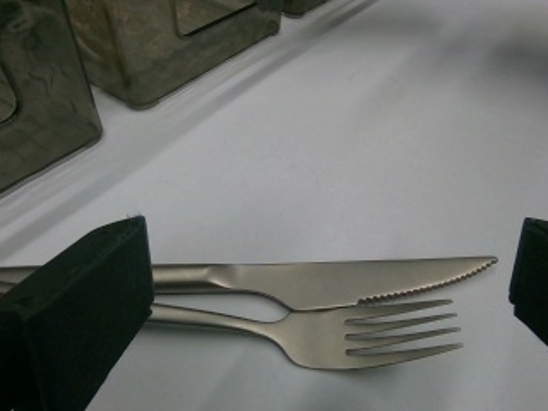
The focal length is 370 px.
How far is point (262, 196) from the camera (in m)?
0.187
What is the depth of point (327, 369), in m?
0.134
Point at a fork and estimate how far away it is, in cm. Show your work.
Location: (324, 338)
Endpoints: (305, 313), (306, 367)
Apparent span = √((306 - 305)² + (367 - 313)²) = 54 px
Physical span ≈ 2.0 cm
Depth = focal length × physical span / apparent span = 370 × 2.0 / 54 = 13.7 cm
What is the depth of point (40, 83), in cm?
15.6
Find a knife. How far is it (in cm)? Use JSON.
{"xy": [309, 286], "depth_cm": 15.5}
